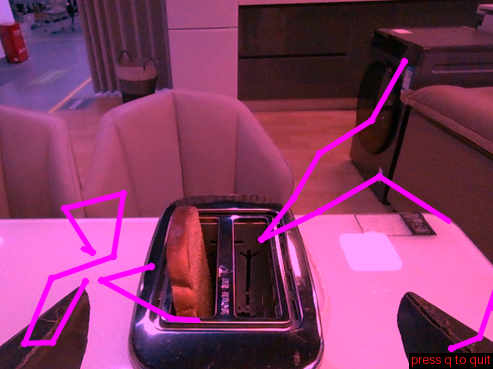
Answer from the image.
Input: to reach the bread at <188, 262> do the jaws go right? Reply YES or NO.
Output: NO
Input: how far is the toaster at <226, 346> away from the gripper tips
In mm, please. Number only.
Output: 187
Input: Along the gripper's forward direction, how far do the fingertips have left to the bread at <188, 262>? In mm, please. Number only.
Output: 177
